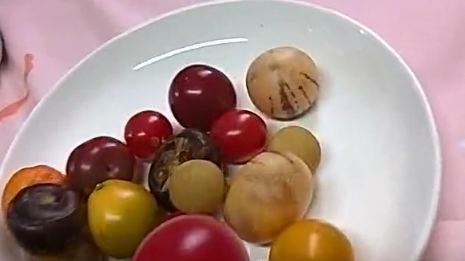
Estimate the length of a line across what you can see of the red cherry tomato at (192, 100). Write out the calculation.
Real size ≈ 3.8 cm
Opposite edges: (174, 116), (224, 74)
Size in pixels = √((224 − 174)² + (116 − 74)²) = 65 px
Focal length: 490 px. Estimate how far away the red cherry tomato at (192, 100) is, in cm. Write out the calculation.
Distance = focal length × real size ÷ size in pixels = 490 × 3.8 ÷ 65 = 28.6 cm
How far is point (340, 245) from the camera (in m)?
0.199
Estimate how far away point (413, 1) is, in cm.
29.8
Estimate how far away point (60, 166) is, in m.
0.315
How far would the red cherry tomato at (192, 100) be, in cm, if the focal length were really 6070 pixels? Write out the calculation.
Distance = focal length × real size ÷ size in pixels = 6070 × 3.8 ÷ 65 = 354.9 cm
